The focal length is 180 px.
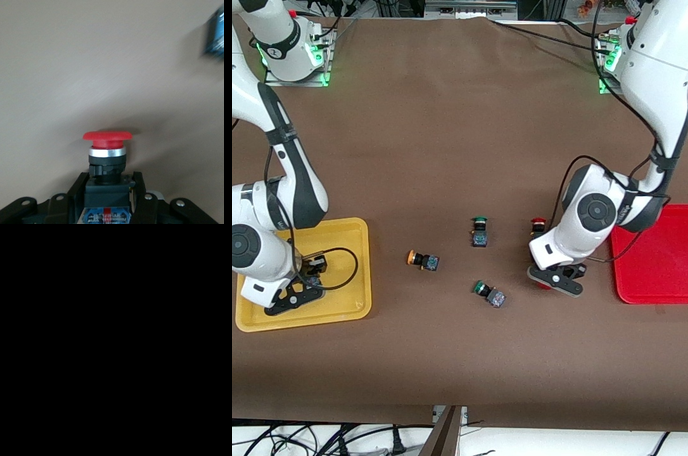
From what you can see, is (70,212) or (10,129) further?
(10,129)

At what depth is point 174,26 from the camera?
0.510ft

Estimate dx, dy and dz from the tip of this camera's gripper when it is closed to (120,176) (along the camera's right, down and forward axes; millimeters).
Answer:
(8, -14, -25)

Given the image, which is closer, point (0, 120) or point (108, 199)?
point (108, 199)

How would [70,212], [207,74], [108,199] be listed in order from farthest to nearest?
[207,74] → [108,199] → [70,212]

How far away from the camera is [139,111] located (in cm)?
16.1

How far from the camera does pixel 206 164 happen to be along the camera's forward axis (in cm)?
16.1

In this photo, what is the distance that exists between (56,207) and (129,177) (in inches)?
2.38

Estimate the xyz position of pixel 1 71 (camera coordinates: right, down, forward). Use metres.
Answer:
(-0.098, -0.035, 0.165)

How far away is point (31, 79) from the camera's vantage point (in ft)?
0.538

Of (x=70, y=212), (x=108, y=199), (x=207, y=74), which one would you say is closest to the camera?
(x=70, y=212)

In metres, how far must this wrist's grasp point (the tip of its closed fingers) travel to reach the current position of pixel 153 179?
0.040

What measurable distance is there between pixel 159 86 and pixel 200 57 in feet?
0.146

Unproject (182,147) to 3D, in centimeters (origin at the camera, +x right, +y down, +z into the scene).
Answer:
(6.5, 3.2, 16.1)

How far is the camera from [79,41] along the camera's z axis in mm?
160

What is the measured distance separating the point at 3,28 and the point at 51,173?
13.6 centimetres

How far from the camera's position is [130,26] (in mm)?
157

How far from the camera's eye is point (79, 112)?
0.537 ft

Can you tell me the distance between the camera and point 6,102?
0.166m

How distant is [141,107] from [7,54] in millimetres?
128

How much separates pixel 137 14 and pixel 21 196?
0.643 feet

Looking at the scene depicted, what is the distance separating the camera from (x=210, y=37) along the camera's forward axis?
0.466 feet

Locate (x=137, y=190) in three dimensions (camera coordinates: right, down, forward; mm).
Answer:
(18, 56, 126)

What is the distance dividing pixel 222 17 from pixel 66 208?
16.9cm

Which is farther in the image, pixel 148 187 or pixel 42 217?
pixel 148 187

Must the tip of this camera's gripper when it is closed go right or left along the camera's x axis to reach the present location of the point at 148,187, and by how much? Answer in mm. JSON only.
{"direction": "right", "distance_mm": 35}
